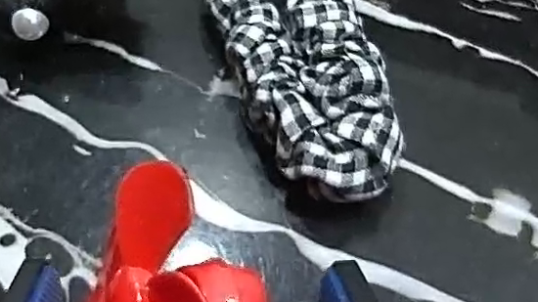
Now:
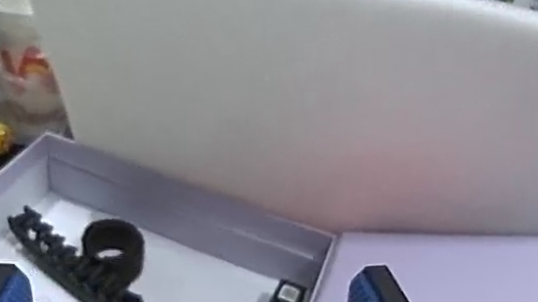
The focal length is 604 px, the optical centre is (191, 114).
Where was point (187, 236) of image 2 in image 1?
out of view
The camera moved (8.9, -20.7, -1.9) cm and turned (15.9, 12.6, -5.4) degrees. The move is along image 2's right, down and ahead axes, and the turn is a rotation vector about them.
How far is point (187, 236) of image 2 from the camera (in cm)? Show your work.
In image 1: out of view, so can't triangulate
Estimated depth ≈ 41.8 cm
